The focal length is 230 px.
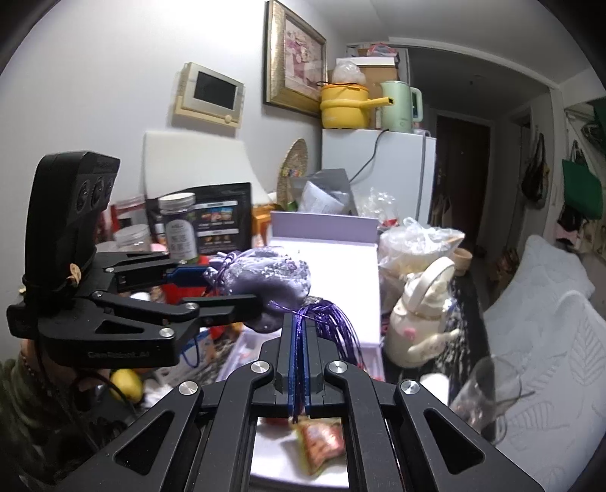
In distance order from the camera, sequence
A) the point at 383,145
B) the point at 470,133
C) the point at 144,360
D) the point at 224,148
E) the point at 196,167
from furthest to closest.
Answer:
the point at 470,133 → the point at 383,145 → the point at 224,148 → the point at 196,167 → the point at 144,360

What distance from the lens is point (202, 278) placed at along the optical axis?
17.1 centimetres

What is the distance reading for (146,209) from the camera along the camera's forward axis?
0.39 metres

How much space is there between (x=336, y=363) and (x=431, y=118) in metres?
3.92

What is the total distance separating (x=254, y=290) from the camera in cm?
15.0

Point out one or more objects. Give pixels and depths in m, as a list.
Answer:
- foil packet (322, 443): 0.199 m
- tassel (337, 322): 0.123 m
- teapot (420, 322): 0.301 m

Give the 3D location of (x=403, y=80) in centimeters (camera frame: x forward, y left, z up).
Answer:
(112.3, -71.3, 120.6)

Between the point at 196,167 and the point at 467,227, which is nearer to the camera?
the point at 196,167

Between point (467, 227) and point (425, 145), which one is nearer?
point (425, 145)

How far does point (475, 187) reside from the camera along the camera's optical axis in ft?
8.77

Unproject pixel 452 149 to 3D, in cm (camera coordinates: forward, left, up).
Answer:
(267.5, -232.8, 164.7)

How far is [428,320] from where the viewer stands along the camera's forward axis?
0.30 meters

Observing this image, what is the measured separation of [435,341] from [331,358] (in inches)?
11.48

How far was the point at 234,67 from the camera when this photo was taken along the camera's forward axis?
0.53 m

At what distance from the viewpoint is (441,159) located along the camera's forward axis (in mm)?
2831

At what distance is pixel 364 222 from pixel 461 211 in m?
3.49

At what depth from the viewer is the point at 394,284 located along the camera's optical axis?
45.0 cm

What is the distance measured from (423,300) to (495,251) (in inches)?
124.20
